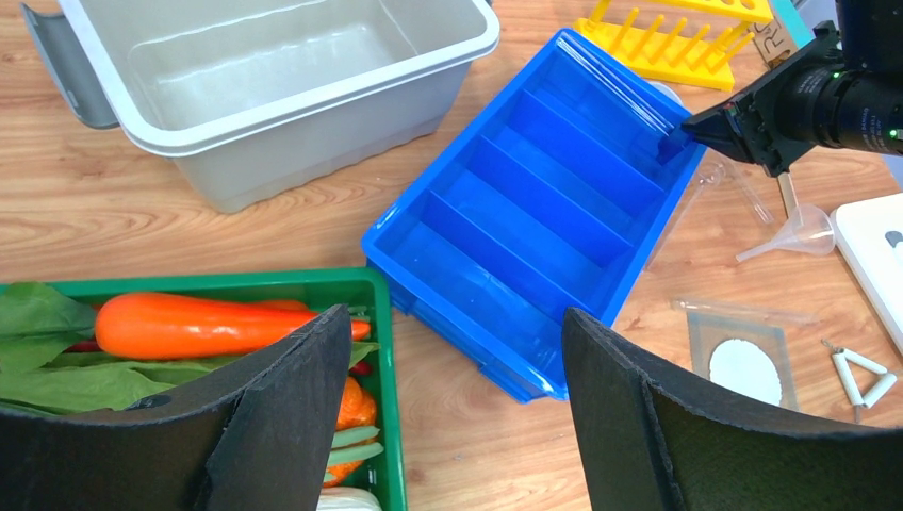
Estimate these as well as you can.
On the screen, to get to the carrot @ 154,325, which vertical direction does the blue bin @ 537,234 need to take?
Down.
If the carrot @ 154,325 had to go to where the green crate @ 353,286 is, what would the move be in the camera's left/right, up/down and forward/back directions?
0.113 m to the right, 0.021 m up and 0.072 m forward.
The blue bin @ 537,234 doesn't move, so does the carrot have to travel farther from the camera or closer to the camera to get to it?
Farther.
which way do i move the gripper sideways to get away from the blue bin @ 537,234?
Left.
